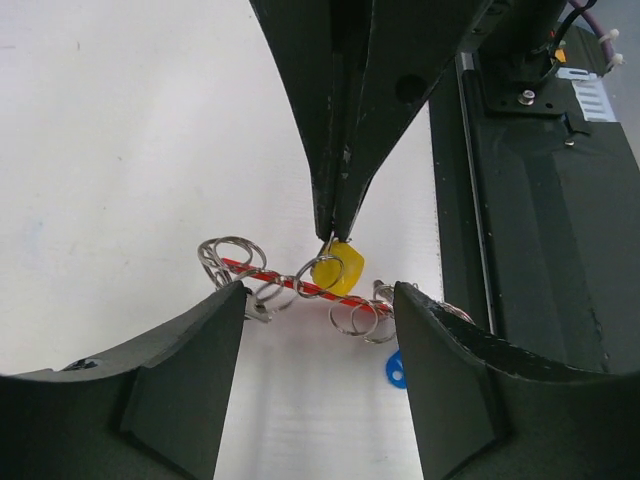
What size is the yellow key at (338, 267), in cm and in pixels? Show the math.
Real span: about 2.1 cm
Opposite edges: (325, 288), (352, 248)
Span in the image = sqrt((352 - 325)^2 + (288 - 248)^2) = 48 px
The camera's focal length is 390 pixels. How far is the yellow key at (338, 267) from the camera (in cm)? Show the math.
Depth = focal length * real span / span in the image = 390 * 2.1 / 48 = 17.1 cm
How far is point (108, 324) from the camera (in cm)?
25.6
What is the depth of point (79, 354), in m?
0.247
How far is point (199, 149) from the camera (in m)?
0.325
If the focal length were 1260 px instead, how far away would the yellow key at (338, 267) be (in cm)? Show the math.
Depth = focal length * real span / span in the image = 1260 * 2.1 / 48 = 55.1 cm
